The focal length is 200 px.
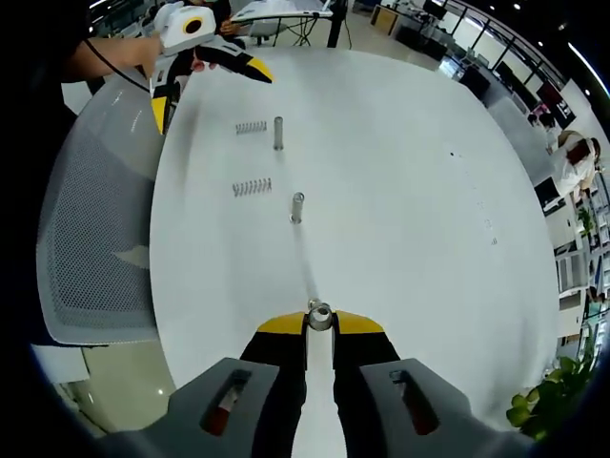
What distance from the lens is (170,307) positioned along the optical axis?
190 mm

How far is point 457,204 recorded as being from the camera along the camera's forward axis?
0.309 m

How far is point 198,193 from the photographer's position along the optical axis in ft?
0.812

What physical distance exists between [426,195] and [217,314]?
354 millimetres

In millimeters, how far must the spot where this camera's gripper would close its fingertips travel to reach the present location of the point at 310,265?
112

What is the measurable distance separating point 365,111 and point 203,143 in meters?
0.314

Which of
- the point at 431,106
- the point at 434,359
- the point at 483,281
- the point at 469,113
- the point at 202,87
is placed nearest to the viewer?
the point at 434,359

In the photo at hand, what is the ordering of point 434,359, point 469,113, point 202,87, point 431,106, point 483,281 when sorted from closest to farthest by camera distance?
point 434,359
point 483,281
point 202,87
point 431,106
point 469,113

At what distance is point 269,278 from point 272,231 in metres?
0.057

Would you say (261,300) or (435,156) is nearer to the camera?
(261,300)

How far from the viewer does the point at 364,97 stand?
0.376m

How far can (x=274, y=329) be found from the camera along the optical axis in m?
0.085

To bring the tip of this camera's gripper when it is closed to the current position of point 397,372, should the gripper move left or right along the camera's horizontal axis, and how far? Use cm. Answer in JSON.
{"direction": "right", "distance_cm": 2.4}

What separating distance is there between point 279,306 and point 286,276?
3.7cm

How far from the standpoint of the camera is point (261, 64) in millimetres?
210

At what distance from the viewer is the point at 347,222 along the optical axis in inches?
10.31

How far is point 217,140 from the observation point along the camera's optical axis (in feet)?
0.926

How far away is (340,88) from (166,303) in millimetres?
512

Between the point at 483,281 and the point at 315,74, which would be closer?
the point at 483,281

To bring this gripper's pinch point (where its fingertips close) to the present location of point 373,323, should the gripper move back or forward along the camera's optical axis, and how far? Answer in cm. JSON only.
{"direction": "back", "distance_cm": 3.8}

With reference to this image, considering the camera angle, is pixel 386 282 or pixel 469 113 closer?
pixel 386 282

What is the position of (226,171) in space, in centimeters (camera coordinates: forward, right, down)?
(26.5, -12.6, -7.8)

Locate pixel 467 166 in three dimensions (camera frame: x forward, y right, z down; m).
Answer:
(0.360, 0.363, -0.140)

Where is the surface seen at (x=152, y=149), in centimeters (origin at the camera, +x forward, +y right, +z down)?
(26.3, -29.4, -14.0)

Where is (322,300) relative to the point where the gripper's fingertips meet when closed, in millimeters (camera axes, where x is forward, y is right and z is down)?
(98, 6, 24)

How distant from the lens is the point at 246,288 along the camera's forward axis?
216 mm

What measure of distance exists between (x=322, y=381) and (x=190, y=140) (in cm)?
40.7
